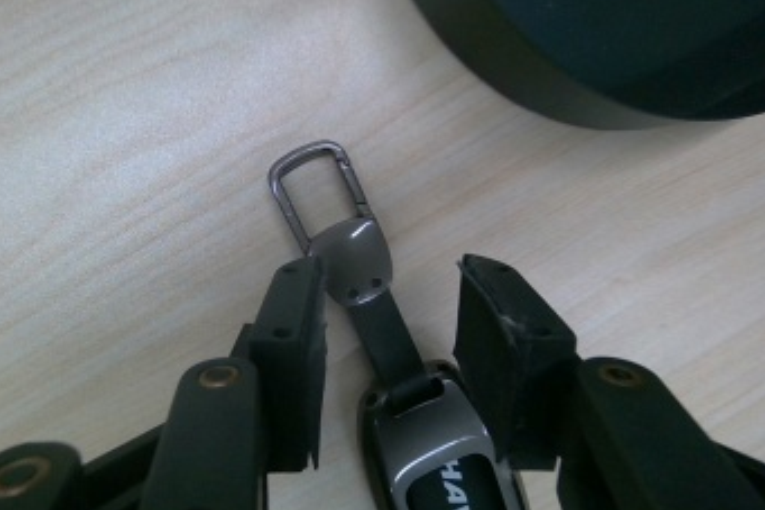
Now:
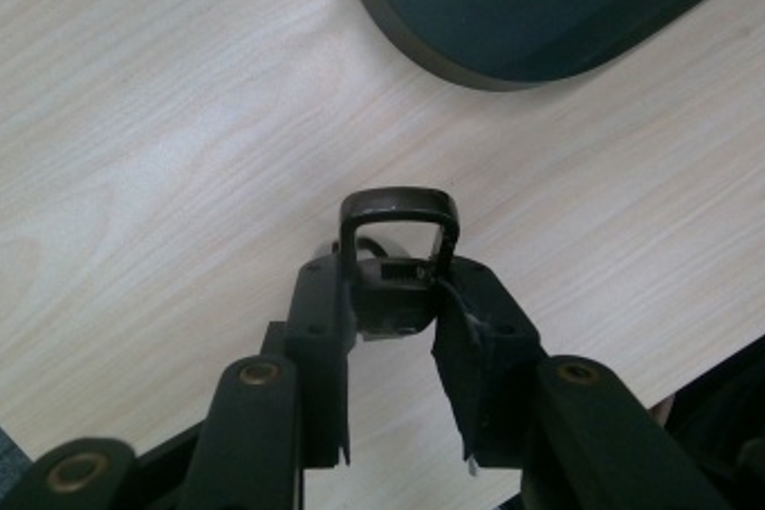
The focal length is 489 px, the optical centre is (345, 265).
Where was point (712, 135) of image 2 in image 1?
out of view
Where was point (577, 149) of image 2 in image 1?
[695, 231]
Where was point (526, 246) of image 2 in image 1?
hidden
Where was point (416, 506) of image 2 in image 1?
out of view
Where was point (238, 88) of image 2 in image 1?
[152, 73]
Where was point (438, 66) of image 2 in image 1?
[512, 73]
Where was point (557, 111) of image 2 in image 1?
[673, 169]
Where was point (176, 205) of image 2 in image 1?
[18, 271]
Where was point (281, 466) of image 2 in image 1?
on the gripper
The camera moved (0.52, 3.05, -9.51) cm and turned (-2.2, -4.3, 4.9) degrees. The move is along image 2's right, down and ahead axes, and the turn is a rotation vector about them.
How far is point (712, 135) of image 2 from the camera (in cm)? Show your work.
Match in image 1: out of view, so can't triangulate
Estimated depth ≈ 24.2 cm
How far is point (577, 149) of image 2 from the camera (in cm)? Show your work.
Match in image 1: (695, 231)
Lens distortion: small
With the camera's turn undone = (695, 231) rotated by (2.2, 4.3, -4.9) degrees = (750, 176)
Shift in x = 750 − 577 = 173 px
Pixels from centre = 750 − 345 = 405 px
Depth = (focal length × move right − pixels from centre × move ahead) ÷ shift = (489 × 0.52 − 405 × (-9.51)) ÷ 173 = (254.28 − (-3851.55)) ÷ 173 = 4105.83 ÷ 173 = 23.7 cm
